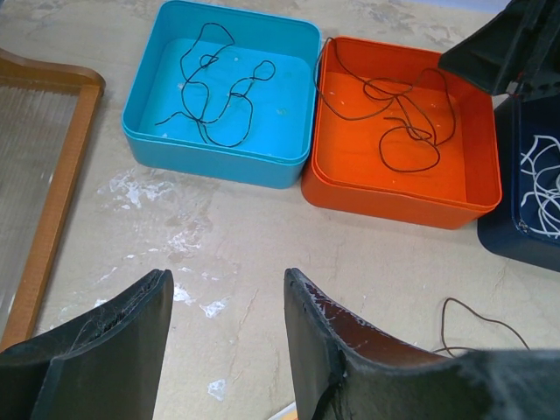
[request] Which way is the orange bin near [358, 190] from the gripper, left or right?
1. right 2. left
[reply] 1
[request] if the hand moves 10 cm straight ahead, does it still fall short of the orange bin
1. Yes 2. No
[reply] 1
